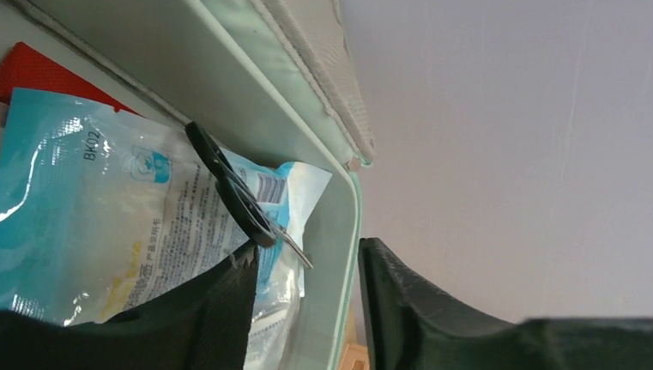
From the camera's viewpoint, the farther of the surface at (351, 259) and the blue packet at (95, 215) is the surface at (351, 259).
Measured from the camera, the surface at (407, 275) is 104 millimetres away.
The blue packet at (95, 215) lies at a distance from the surface at (69, 83) of about 58 millimetres.
